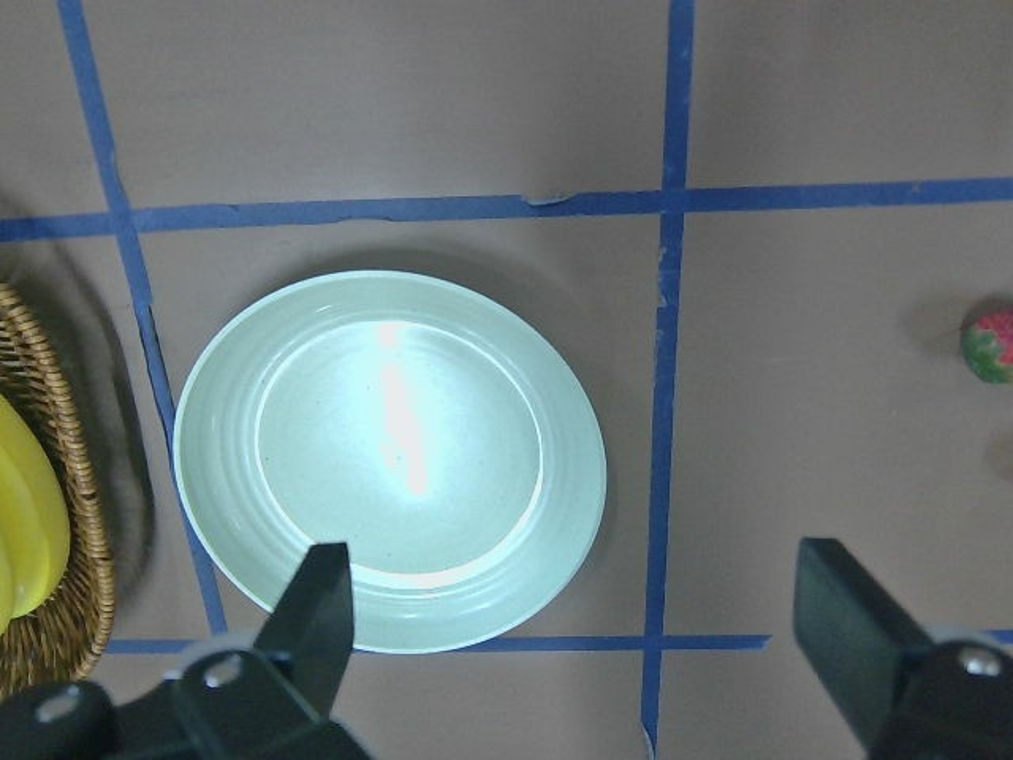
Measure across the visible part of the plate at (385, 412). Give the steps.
Real size ~ 19.5 cm
Opposite edges: (190, 374), (590, 543)
Size in pixels = sqrt((590 - 190)**2 + (543 - 374)**2) = 434 px
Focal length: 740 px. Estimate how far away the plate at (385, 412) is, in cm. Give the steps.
Distance from the camera = focal length * real size / size in pixels = 740 * 19.5 / 434 = 33.2 cm
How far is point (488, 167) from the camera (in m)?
0.307
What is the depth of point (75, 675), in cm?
37.2
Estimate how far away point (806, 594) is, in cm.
13.9
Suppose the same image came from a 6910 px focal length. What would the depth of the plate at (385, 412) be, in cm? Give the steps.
Distance from the camera = focal length * real size / size in pixels = 6910 * 19.5 / 434 = 310.5 cm
